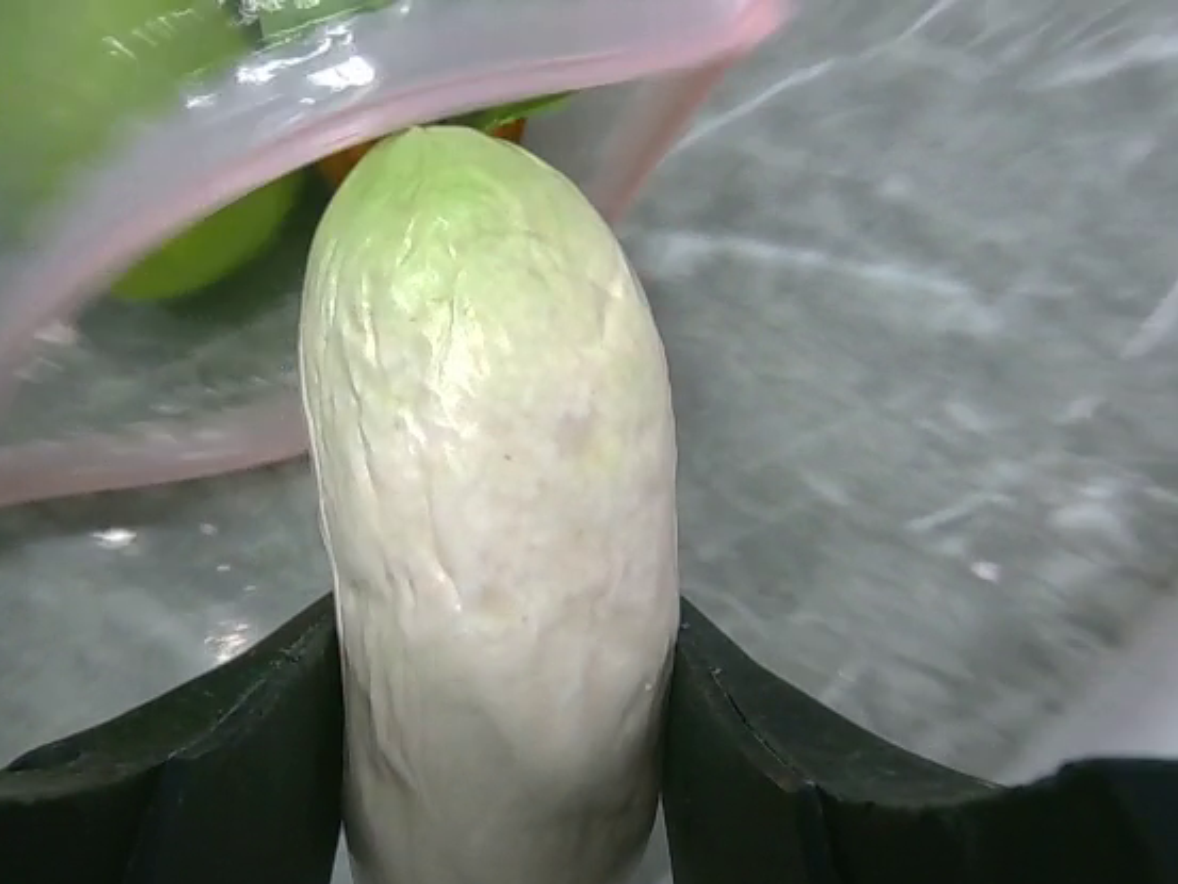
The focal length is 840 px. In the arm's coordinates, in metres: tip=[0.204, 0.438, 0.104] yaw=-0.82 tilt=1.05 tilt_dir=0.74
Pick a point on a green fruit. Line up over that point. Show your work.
Green fruit: pixel (24, 84)
Where the gripper would land: (506, 611)
Offset right in the image ~ -0.095 m
Offset up in the image ~ 0.104 m
Image right, in the arm's axes = (cos(yaw), sin(yaw)) = (cos(-0.82), sin(-0.82)) = (0.682, -0.731)
Image up, in the arm's axes = (-sin(yaw), cos(yaw)) = (0.731, 0.682)
Move = offset right * image right + offset up * image up = -0.095 * (0.682, -0.731) + 0.104 * (0.731, 0.682) = (0.011, 0.140) m
Target = tip + move = (0.204, 0.438) + (0.011, 0.140) = (0.215, 0.578) m
Length of the move = sqrt(0.011**2 + 0.140**2) = 0.140 m
Lined up to begin with (within 0.02 m)? 0.140 >= 0.02, so no
